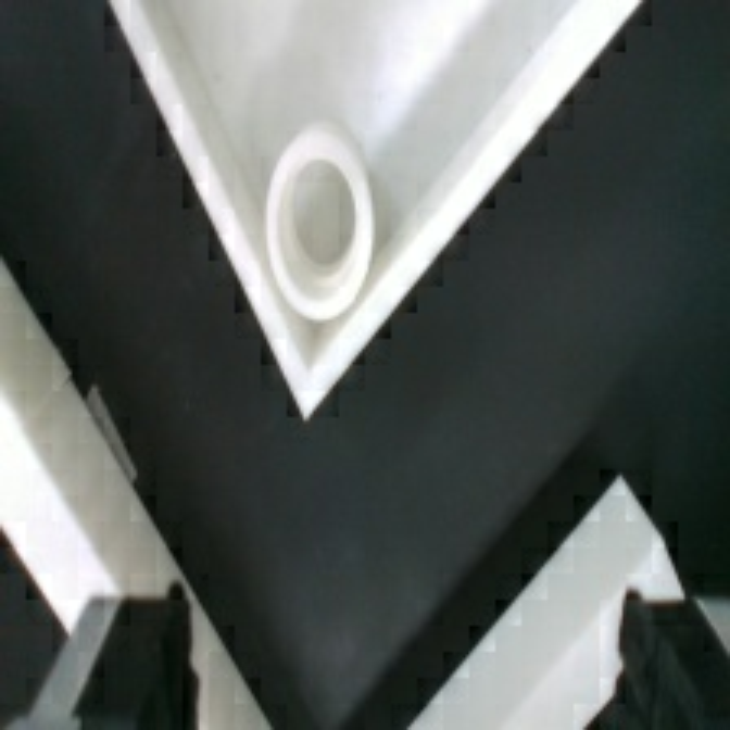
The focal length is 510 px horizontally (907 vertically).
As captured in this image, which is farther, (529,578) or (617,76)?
(529,578)

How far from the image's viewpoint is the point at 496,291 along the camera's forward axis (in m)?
0.19

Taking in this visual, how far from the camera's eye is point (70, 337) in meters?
0.19

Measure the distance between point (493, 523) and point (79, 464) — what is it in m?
0.15

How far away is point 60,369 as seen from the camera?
181 millimetres

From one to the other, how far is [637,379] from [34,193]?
225mm

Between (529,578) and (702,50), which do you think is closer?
(702,50)

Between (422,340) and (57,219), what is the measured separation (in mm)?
133

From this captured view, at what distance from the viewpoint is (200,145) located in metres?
0.16

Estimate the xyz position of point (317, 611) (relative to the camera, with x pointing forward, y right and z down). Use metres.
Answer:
(0.211, -0.022, 0.058)

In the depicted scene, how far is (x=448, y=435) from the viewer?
0.20 meters

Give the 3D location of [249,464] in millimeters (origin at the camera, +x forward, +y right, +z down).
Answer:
(200, -47, 23)

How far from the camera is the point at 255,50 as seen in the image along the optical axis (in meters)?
0.17

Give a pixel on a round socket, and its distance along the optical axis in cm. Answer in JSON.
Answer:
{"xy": [321, 213], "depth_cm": 18.5}

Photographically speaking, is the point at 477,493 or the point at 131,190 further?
the point at 477,493

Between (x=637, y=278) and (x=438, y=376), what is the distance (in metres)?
0.08

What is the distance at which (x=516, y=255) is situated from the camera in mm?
190

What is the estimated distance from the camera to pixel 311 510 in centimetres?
20.4
